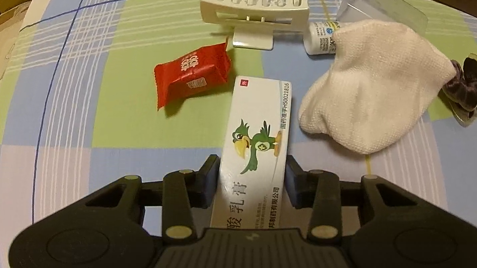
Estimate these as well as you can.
Which of the red snack packet at 192,76 or the small white bottle at 320,38 could be slid right, as the camera sees it, without getting any closer to the other? The small white bottle.
Pulling the white knitted cloth at 369,86 toward the side edge of the photo it's farthest from: left or right? Left.
If a strip of tape covers one side edge of the picture far enough to hide the red snack packet at 192,76 but not the small white bottle at 320,38, which edge is it on: right or left? Left.
